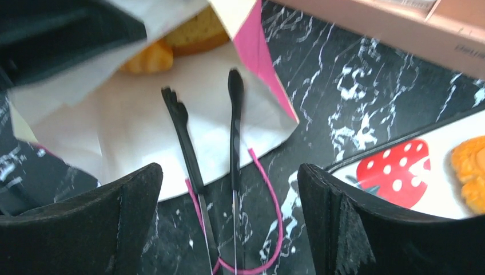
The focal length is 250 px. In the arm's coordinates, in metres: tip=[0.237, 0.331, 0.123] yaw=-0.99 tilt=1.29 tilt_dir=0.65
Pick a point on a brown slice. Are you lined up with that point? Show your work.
Brown slice: at (199, 35)
Where the gripper would land if lowered straight down: (255, 198)
Offset right in the image ≈ -0.054 m
Offset up in the image ≈ 0.179 m
Image right, in the arm's axes = (cos(yaw), sin(yaw)) = (cos(-0.99), sin(-0.99)) = (0.549, -0.836)
Image up, in the arm's axes = (-sin(yaw), cos(yaw)) = (0.836, 0.549)
Move = offset right × image right + offset up × image up = -0.054 × (0.549, -0.836) + 0.179 × (0.836, 0.549) = (0.120, 0.143) m
New position = tip + move = (0.237, 0.331) + (0.120, 0.143) = (0.357, 0.474) m
Distance to move = √(0.120² + 0.143²) = 0.187 m
Lined up (within 0.02 m)? 0.187 ≥ 0.02, so no
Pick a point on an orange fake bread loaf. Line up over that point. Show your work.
Orange fake bread loaf: at (469, 152)
Where the gripper would land if lowered straight down: (255, 198)
Offset right in the image ≈ 0.182 m
Offset up in the image ≈ 0.026 m
Image right, in the arm's axes = (cos(yaw), sin(yaw)) = (cos(-0.99), sin(-0.99)) = (0.549, -0.836)
Image up, in the arm's axes = (-sin(yaw), cos(yaw)) = (0.836, 0.549)
Move = offset right × image right + offset up × image up = 0.182 × (0.549, -0.836) + 0.026 × (0.836, 0.549) = (0.122, -0.138) m
New position = tip + move = (0.237, 0.331) + (0.122, -0.138) = (0.359, 0.193) m
Distance to move = √(0.122² + (-0.138)²) = 0.184 m
Lined up before moving (within 0.02 m)? 0.184 ≥ 0.02, so no
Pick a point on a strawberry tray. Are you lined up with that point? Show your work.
Strawberry tray: at (403, 171)
Where the gripper would land if lowered straight down: (255, 198)
Offset right in the image ≈ 0.137 m
Offset up in the image ≈ 0.018 m
Image right, in the arm's axes = (cos(yaw), sin(yaw)) = (cos(-0.99), sin(-0.99)) = (0.549, -0.836)
Image up, in the arm's axes = (-sin(yaw), cos(yaw)) = (0.836, 0.549)
Move = offset right × image right + offset up × image up = 0.137 × (0.549, -0.836) + 0.018 × (0.836, 0.549) = (0.090, -0.105) m
New position = tip + move = (0.237, 0.331) + (0.090, -0.105) = (0.327, 0.226) m
Distance to move = √(0.090² + (-0.105)²) = 0.138 m
Lined up (within 0.02 m)? 0.138 ≥ 0.02, so no
